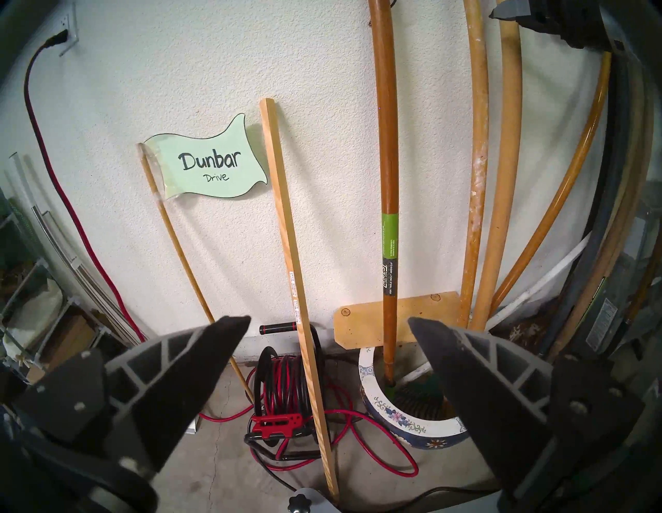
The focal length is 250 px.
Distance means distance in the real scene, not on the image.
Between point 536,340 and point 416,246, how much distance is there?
521mm

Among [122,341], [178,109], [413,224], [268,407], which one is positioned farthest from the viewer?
[122,341]

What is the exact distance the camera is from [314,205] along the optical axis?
54.9 cm

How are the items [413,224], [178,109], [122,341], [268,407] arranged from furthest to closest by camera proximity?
[122,341]
[268,407]
[413,224]
[178,109]

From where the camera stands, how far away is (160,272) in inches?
26.60

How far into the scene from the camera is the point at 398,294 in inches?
29.59

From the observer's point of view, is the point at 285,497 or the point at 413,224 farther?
the point at 285,497

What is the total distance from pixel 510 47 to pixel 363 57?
0.23m

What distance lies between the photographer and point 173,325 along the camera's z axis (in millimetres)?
839

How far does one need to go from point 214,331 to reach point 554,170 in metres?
0.73

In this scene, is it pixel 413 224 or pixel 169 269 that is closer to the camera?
pixel 413 224

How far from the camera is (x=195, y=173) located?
1.611 feet

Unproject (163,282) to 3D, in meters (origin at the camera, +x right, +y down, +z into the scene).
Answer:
(-0.497, 0.073, 0.701)

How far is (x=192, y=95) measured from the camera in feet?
1.34

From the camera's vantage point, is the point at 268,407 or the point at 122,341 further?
the point at 122,341

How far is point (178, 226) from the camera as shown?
57.4cm

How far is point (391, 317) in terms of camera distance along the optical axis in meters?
0.55

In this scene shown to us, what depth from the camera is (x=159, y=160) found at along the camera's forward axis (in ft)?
1.54

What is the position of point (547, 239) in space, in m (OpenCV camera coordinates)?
(0.614, -0.052, 0.625)

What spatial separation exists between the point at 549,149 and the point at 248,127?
2.081 ft

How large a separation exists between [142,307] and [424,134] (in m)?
0.97

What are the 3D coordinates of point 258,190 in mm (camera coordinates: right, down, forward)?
(-151, -142, 522)

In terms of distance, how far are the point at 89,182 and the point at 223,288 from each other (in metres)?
0.44
